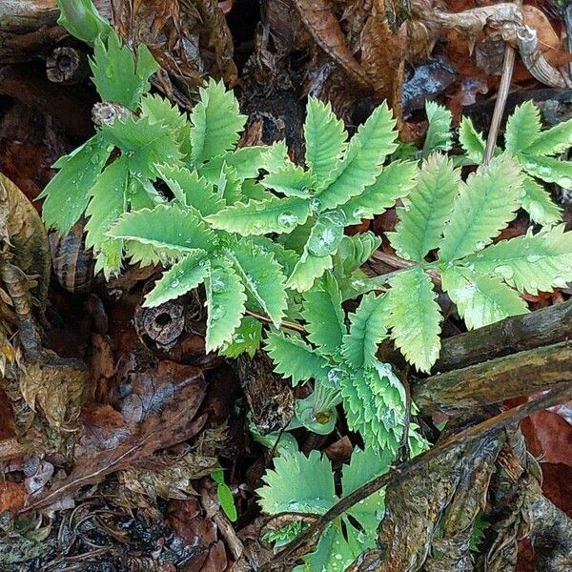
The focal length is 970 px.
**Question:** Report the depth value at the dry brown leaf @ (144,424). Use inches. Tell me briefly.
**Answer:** I'd say 26.8 inches.

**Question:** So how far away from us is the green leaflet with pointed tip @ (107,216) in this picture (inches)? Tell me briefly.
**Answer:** Estimated at 21.0 inches.

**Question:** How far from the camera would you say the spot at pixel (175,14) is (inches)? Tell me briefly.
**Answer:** Approximately 23.9 inches.

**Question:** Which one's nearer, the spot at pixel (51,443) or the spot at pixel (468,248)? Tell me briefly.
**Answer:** Should be the spot at pixel (468,248).

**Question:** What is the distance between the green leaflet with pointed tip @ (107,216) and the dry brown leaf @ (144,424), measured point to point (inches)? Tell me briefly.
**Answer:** 7.9 inches

